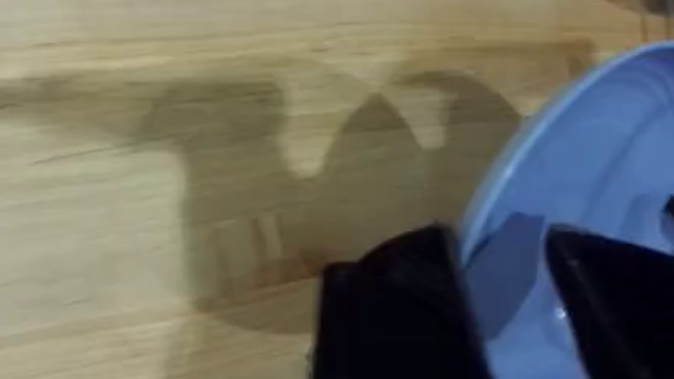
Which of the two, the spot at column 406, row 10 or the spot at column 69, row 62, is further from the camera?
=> the spot at column 406, row 10
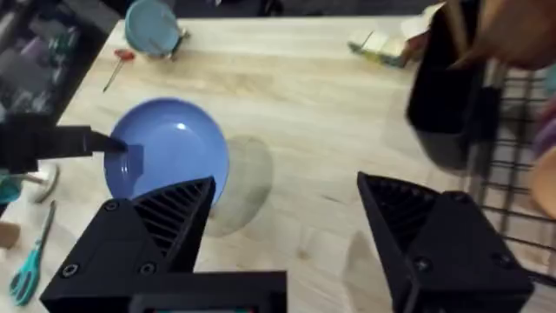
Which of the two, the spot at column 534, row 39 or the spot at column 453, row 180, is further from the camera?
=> the spot at column 453, row 180
